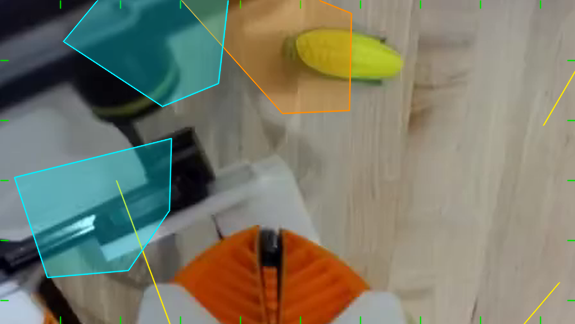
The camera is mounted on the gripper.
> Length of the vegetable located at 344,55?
3.4 inches
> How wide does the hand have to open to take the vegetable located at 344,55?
1.3 inches
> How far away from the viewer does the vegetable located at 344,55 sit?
13.0 inches
